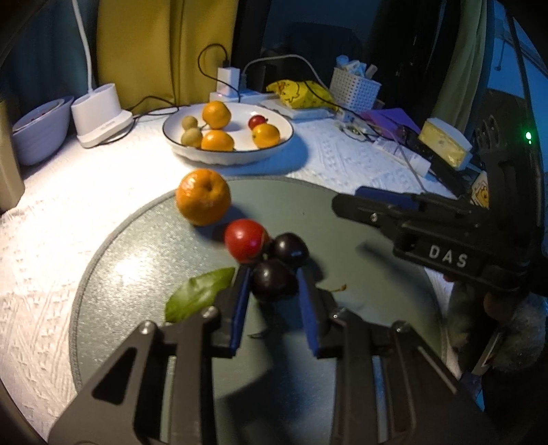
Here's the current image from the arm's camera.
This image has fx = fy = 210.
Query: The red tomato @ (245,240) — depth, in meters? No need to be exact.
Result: 0.13 m
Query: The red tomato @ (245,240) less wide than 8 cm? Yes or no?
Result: yes
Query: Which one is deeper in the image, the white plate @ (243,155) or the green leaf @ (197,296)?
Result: the white plate
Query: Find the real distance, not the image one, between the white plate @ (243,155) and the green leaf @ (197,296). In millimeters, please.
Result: 145 mm
